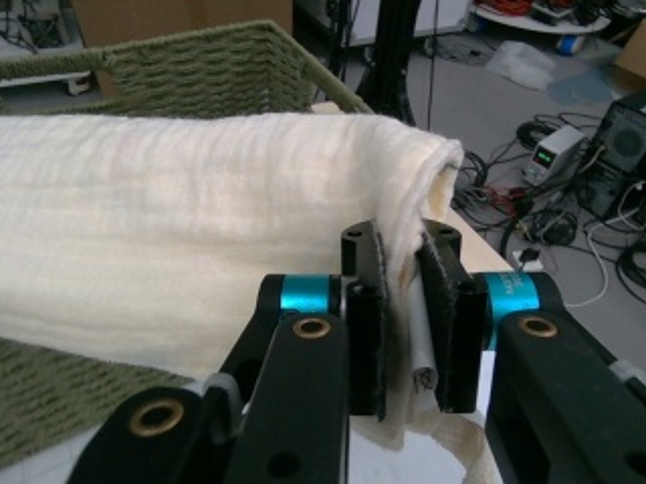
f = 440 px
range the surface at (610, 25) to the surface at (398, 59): 77 inches
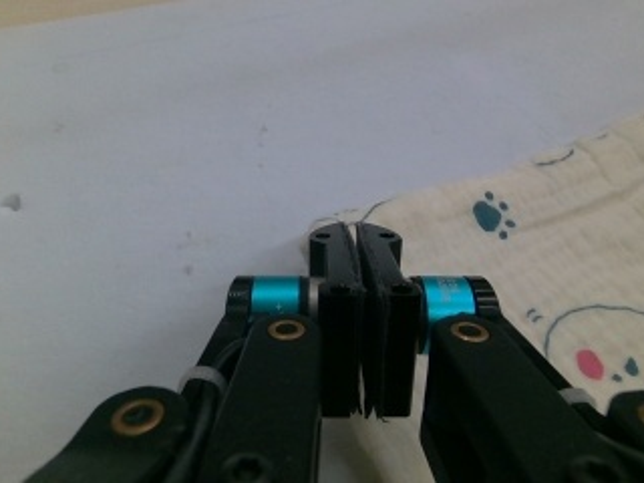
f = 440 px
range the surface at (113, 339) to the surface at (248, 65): 5 inches
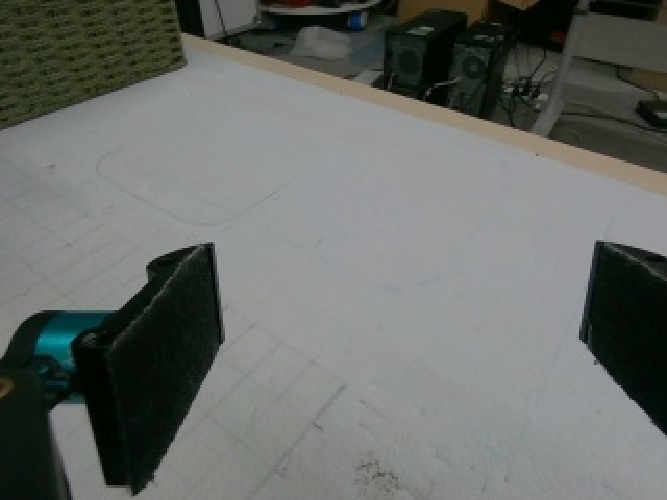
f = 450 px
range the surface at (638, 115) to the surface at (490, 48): 33 inches
